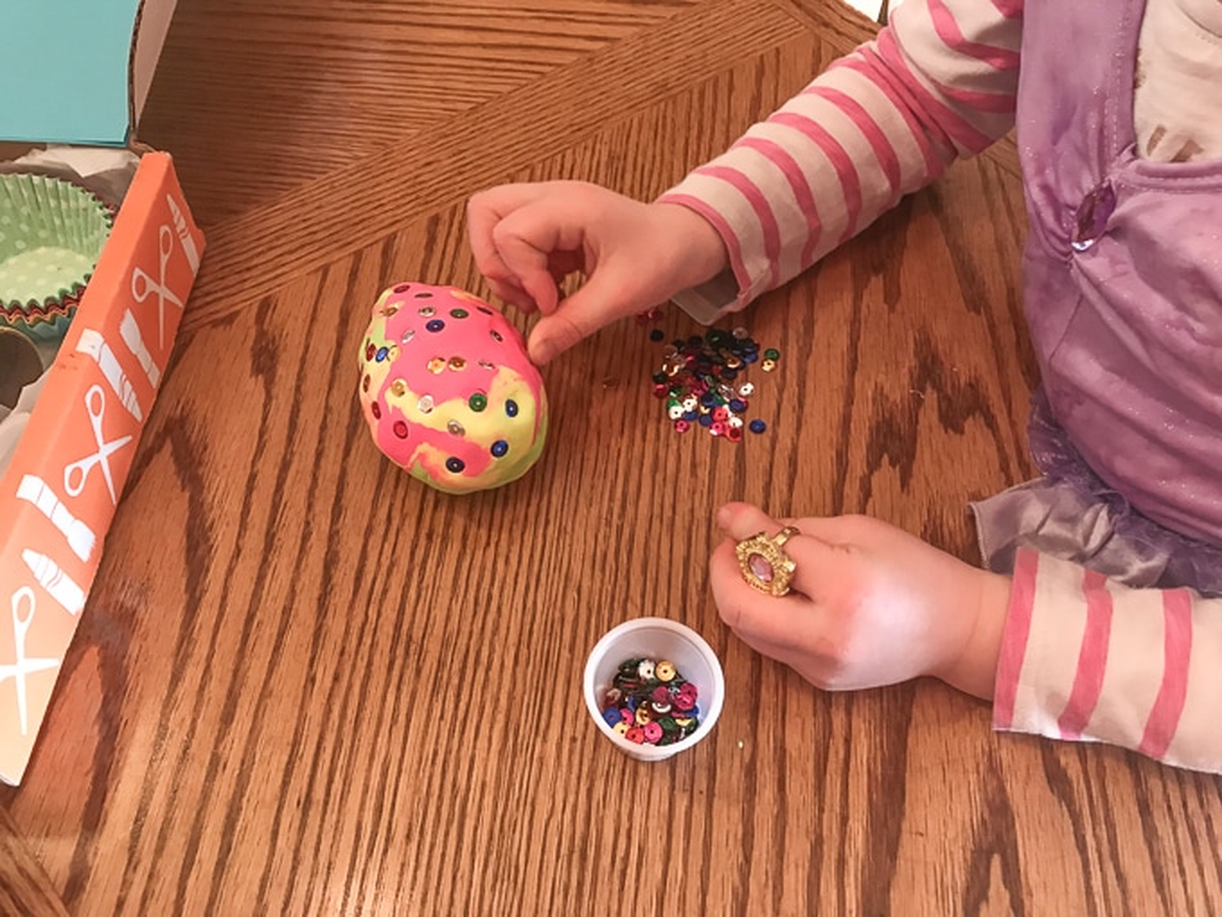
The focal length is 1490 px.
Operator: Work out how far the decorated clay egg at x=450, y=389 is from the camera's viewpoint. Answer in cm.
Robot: About 47.8 centimeters.
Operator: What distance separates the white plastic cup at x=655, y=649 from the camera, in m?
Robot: About 0.488 meters.
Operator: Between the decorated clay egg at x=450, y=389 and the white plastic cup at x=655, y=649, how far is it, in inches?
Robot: About 4.3 inches.
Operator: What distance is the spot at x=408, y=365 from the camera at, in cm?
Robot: About 48.3 centimeters.
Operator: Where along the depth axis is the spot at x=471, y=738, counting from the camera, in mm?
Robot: About 470 millimeters.
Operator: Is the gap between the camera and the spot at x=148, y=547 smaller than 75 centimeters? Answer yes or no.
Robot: Yes.
